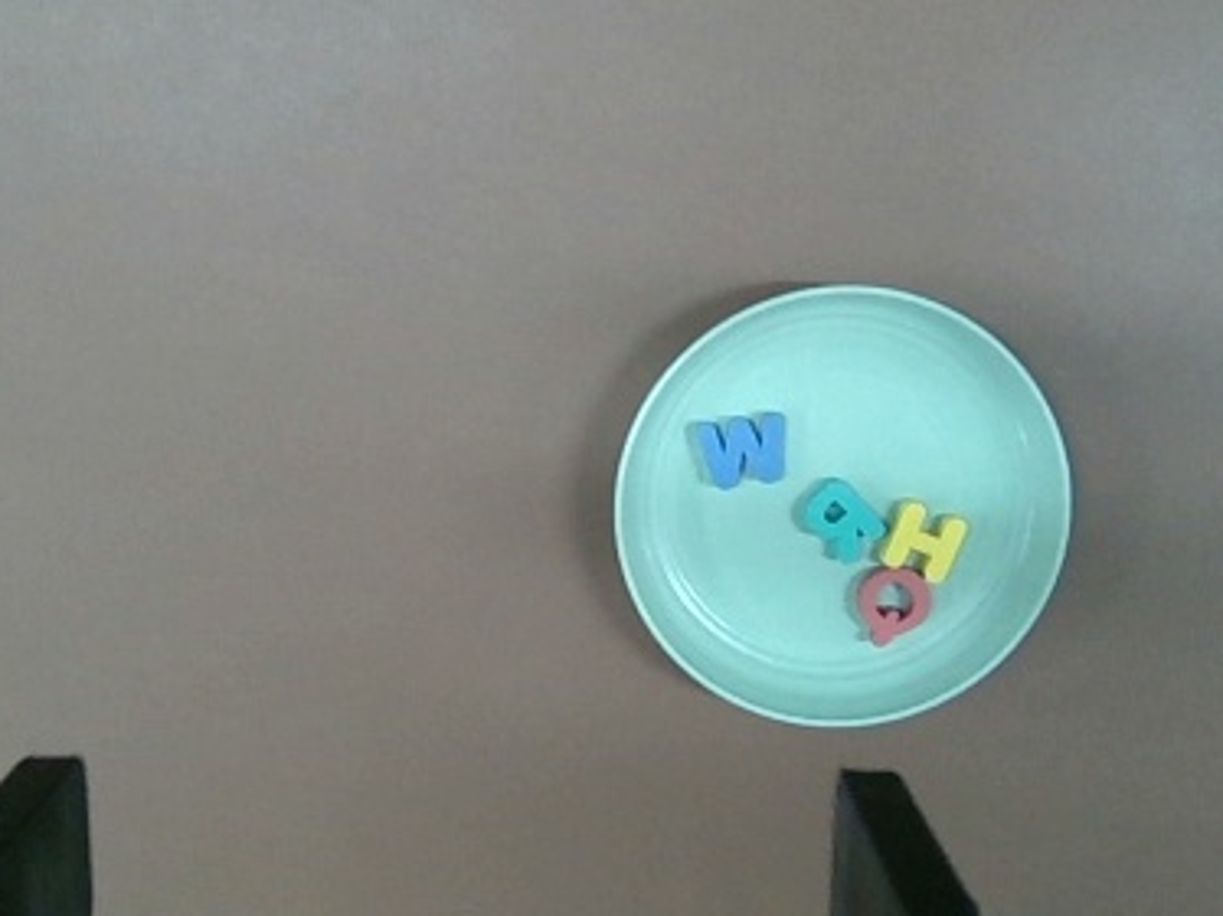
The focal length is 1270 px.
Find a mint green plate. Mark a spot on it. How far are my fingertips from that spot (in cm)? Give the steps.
Where the fingertips would meet: at (463, 833), depth ~ 16.4 cm
Mint green plate: at (900, 397), depth ~ 57.0 cm
Ahead = object depth - fingertip depth = 57.0 - 16.4 = 40.6 cm
Right of the fingertips ~ 17.1 cm
Down from the fingertips ~ -4.3 cm
Total distance = sqrt(ahead**2 + right**2 + down**2) = sqrt(40.6**2 + 17.1**2 + (-4.3)**2) = 44.3 cm
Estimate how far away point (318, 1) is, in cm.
55.8
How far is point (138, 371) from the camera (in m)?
0.584
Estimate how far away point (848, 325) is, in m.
0.562
